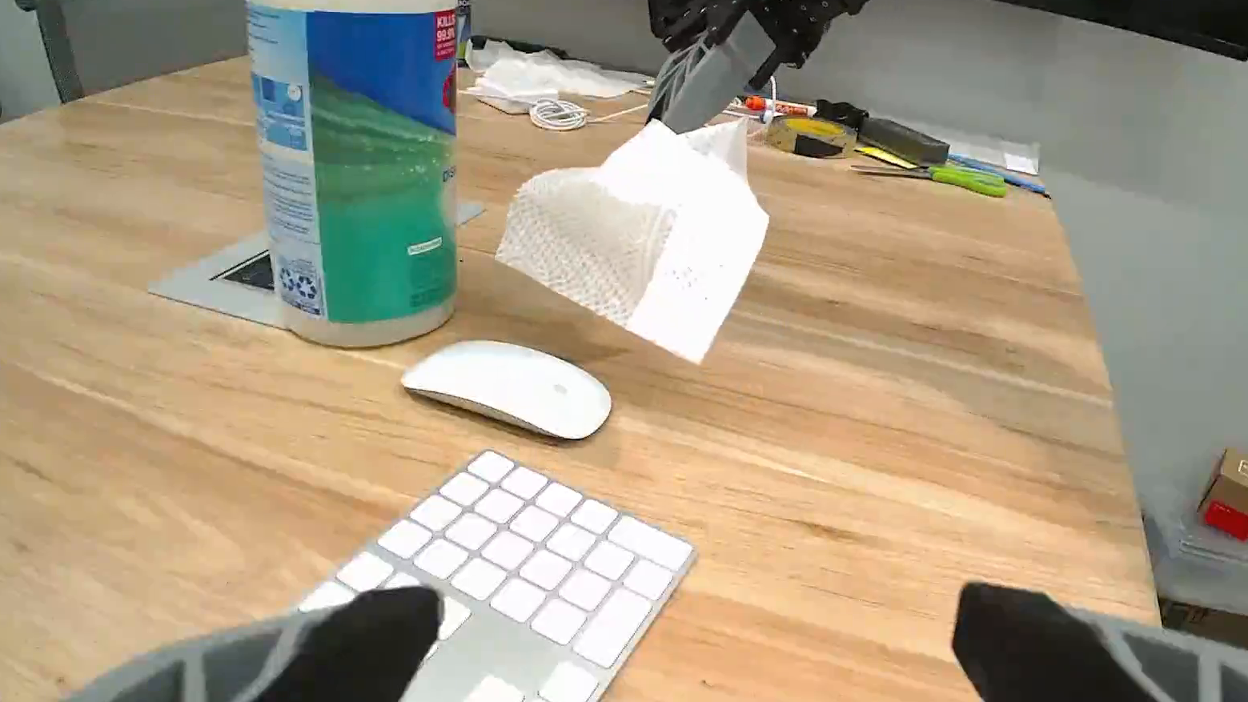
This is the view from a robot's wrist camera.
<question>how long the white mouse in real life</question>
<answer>10.7 cm</answer>
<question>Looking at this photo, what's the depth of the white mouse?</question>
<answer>39.9 cm</answer>
